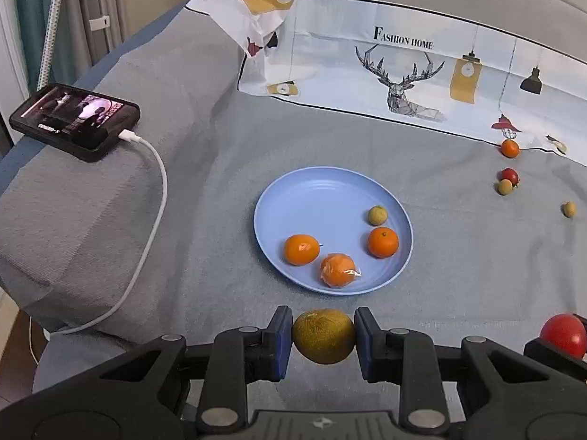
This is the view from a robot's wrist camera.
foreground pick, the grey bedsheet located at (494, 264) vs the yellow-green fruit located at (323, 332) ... yellow-green fruit
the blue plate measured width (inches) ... 7.5
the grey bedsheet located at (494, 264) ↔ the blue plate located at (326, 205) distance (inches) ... 9.5
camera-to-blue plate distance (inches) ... 17.8
